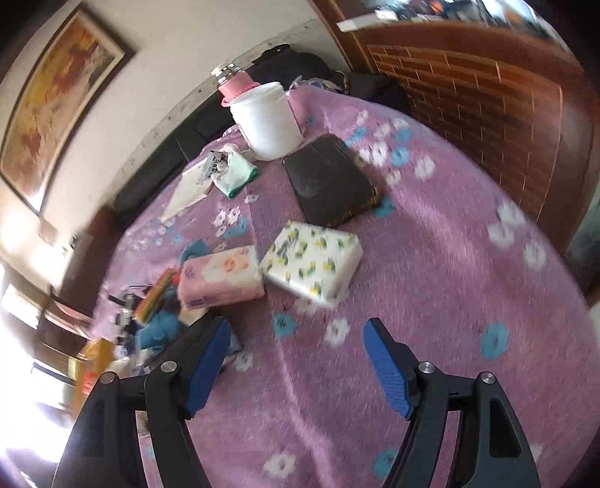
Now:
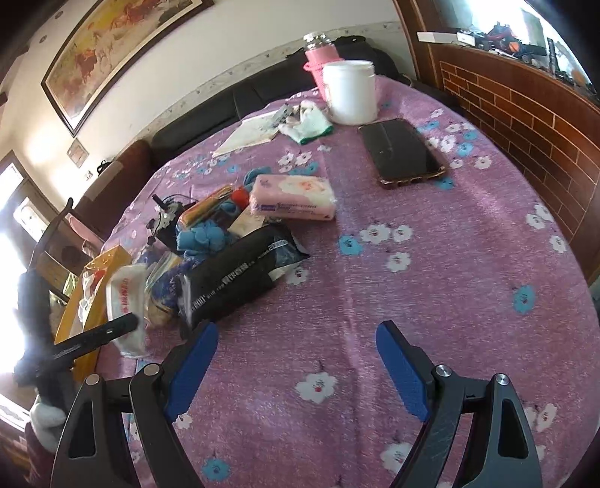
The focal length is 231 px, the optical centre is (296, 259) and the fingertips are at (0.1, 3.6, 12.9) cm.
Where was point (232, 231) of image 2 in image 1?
[180, 320]
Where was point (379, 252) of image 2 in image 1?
[315, 323]
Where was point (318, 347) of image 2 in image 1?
[275, 430]
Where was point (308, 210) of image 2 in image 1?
[235, 295]
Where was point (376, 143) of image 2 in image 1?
[301, 178]
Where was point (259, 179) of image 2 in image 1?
[185, 268]
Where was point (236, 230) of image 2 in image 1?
[184, 319]
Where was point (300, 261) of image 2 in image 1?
[242, 348]
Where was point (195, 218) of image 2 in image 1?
[148, 313]
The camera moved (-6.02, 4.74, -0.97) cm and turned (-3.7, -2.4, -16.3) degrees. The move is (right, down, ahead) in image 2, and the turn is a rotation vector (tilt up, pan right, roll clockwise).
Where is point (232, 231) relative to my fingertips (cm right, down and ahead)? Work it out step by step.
In image 1: (180, 320)
Lens distortion: too large to triangulate
Depth by eye ≈ 24.9 cm
Right of the camera ≈ -7.1 cm
Down from the camera ≈ -3.1 cm
From the fingertips = (right, down, depth) - fingertips = (-7.1, -3.1, 24.9) - (0.1, 3.6, 12.9) = (-7.2, -6.7, 12.0) cm
Between the fingers? no
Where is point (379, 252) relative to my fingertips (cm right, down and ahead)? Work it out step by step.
In image 1: (315, 323)
Lens distortion: small
Corrected for the turn = (315, 323) rotated by (3.7, 2.4, 16.3) degrees = (308, 312)
Disparity in x = 308 - 379 = -71 px
Pixels from centre = 308 - 296 = 12 px
Depth = (focal length · move right - pixels from centre · move ahead) / disparity = (231 · (-6.02) - 12 · (-0.97)) / (-71) = (-1390.62 - (-11.64)) / (-71) = -1378.98 / (-71) = 19.4 cm
Right of the camera ≈ 7.3 cm
Down from the camera ≈ -0.6 cm
From the fingertips = (right, down, depth) - fingertips = (7.3, -0.6, 19.4) - (0.1, 3.6, 12.9) = (7.2, -4.2, 6.5) cm
Between the fingers? no
